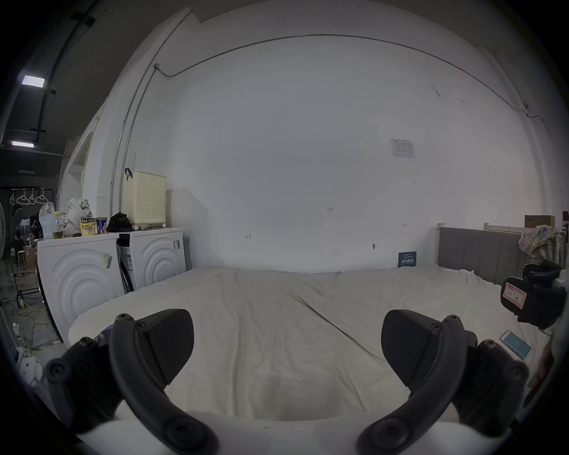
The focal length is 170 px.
From the camera's viewpoint, the farther of the surface at (355,283) and the surface at (208,102) is the surface at (208,102).
Along the camera's viewing axis, the surface at (278,331) is 1.6 ft out.
Relative to the camera, the surface at (204,255) sits at a depth of 4.7 ft.
